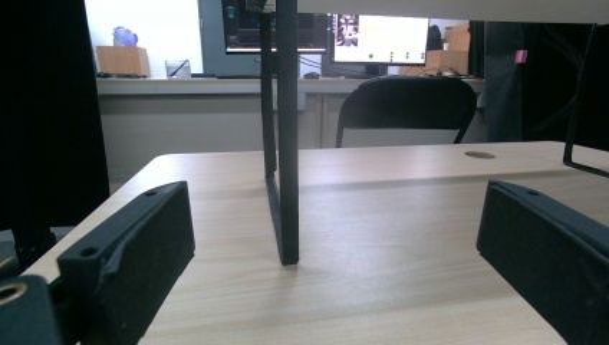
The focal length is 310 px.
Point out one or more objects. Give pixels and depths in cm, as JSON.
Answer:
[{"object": "shelf leg", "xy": [286, 144], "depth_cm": 20.0}]

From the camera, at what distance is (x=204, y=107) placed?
1487mm

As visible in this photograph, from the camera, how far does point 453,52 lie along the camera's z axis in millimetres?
2007

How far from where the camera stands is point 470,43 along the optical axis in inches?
70.69

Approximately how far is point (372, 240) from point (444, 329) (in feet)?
0.326

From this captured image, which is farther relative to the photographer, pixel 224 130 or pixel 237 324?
pixel 224 130

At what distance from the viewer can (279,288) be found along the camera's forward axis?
8.12 inches

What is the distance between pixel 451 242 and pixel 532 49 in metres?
1.465

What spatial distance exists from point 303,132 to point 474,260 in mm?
1413

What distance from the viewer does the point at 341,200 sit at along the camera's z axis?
34.9cm

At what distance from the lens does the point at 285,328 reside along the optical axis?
17.4 cm

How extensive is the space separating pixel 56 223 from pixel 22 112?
1.385 ft

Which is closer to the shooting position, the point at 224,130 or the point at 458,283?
the point at 458,283

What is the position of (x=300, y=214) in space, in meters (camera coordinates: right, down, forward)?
(-0.004, 0.043, 0.314)

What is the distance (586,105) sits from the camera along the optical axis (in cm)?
126.1

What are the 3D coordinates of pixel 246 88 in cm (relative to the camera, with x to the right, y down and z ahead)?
(-28.1, -40.1, 148.5)

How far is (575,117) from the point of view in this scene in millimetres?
467

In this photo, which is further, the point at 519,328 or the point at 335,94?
the point at 335,94
